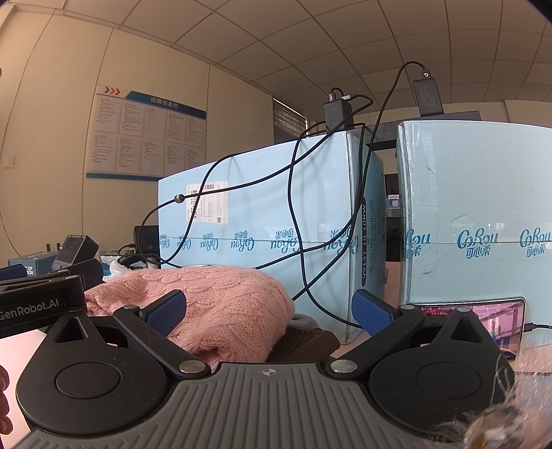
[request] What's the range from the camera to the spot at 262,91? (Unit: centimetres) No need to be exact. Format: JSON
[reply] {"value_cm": 318}
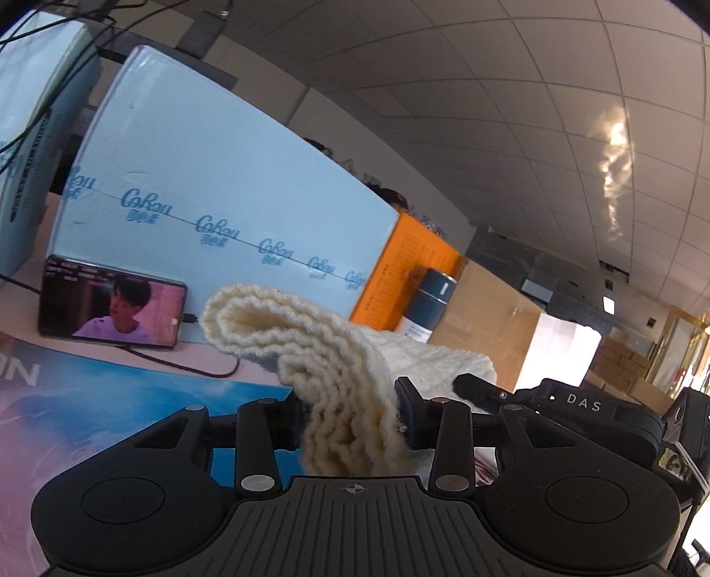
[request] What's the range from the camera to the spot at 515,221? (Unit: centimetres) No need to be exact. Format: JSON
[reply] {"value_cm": 470}
